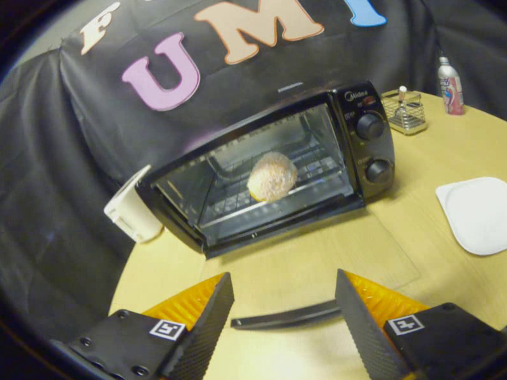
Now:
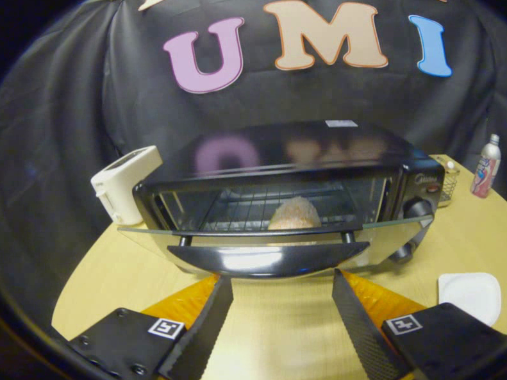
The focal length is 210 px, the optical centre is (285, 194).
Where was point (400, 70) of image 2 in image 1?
[337, 31]
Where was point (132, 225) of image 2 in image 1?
[152, 237]
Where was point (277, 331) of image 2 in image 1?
[298, 277]
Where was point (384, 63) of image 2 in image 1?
[320, 29]
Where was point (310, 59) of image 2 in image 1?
[254, 47]
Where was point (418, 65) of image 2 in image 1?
[351, 21]
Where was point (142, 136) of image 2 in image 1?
[136, 163]
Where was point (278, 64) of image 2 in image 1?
[228, 60]
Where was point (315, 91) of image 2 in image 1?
[269, 73]
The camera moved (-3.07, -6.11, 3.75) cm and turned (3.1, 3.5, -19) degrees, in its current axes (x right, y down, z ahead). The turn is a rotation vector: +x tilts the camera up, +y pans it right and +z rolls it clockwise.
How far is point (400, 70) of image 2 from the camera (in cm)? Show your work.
Same point in image 1: (337, 31)
Lens distortion: too large to triangulate
Estimated depth ≈ 47.6 cm
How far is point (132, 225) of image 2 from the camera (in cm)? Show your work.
Same point in image 1: (152, 237)
Lens distortion: too large to triangulate
Estimated depth ≈ 40.8 cm
